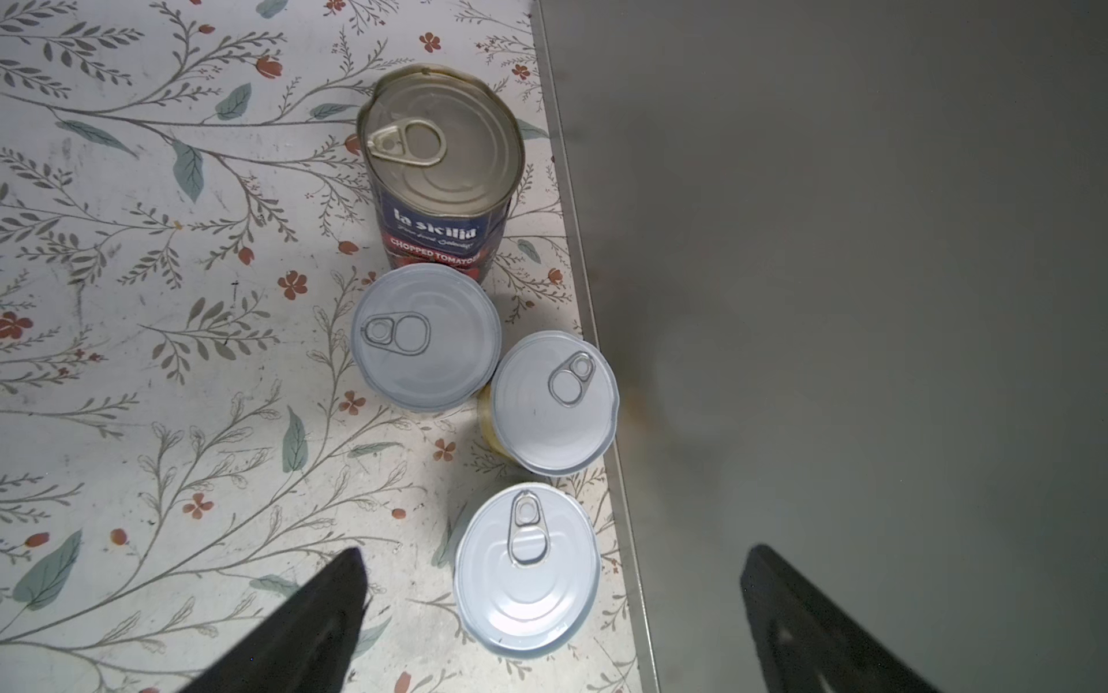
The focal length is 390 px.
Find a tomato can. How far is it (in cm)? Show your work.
Location: (440, 179)
Edges: (365, 158), (519, 184)
Size in pixels = sqrt((519 - 365)^2 + (184 - 158)^2) = 156 px
Physical size ≈ 6.8 cm
Distance from the camera = focal length * physical size / size in pixels = 390 * 6.8 / 156 = 17.0 cm
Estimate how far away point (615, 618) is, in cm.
25.9
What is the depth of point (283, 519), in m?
0.218
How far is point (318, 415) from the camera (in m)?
0.234
